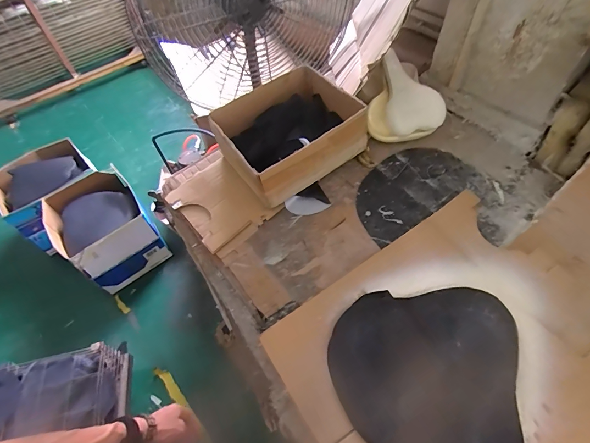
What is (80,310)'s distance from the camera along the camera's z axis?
5.476 ft

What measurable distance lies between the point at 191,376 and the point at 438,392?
1.135 m

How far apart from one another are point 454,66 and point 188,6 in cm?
75.9

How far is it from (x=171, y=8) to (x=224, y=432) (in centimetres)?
143.7

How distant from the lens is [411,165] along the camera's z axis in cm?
92.1

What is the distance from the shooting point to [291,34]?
1117mm

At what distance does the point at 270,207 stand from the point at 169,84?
1.674ft

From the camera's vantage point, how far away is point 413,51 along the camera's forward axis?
1.445 meters

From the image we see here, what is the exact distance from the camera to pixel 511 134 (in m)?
0.918

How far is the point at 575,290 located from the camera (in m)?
0.709

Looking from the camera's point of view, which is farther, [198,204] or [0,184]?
[0,184]

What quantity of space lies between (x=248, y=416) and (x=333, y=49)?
4.612 ft

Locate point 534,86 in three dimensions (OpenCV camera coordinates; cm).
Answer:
(59.0, -33.2, 83.7)

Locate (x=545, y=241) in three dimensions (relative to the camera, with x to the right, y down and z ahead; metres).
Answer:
(0.559, 0.044, 0.758)

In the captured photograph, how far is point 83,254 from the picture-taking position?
1435 mm

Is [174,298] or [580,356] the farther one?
[174,298]

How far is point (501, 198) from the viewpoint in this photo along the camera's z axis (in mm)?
843

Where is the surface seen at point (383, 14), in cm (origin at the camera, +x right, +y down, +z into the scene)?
(25.2, -59.2, 96.9)

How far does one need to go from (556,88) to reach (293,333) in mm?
841

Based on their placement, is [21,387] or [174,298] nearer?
[21,387]

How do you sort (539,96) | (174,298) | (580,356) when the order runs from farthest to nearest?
(174,298) → (539,96) → (580,356)

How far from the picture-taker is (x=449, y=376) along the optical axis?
0.613m

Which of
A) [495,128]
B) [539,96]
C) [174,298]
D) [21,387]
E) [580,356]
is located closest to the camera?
[580,356]
